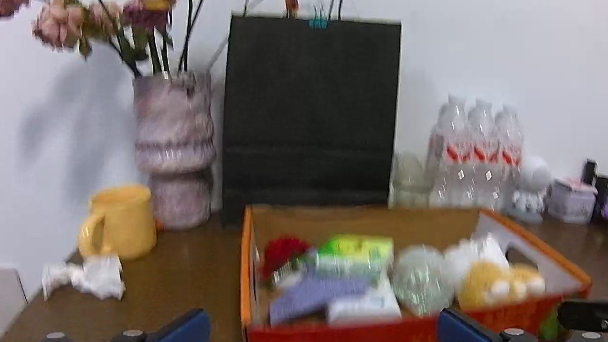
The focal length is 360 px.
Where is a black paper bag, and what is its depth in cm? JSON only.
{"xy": [312, 119], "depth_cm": 50.0}
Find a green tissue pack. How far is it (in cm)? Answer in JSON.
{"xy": [357, 252], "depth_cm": 32.4}
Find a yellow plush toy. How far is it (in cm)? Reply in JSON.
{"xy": [498, 283], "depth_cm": 31.3}
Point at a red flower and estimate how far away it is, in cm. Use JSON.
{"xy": [283, 255], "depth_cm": 36.9}
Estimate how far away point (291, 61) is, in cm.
47.2
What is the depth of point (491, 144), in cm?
60.8
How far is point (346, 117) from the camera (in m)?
0.502
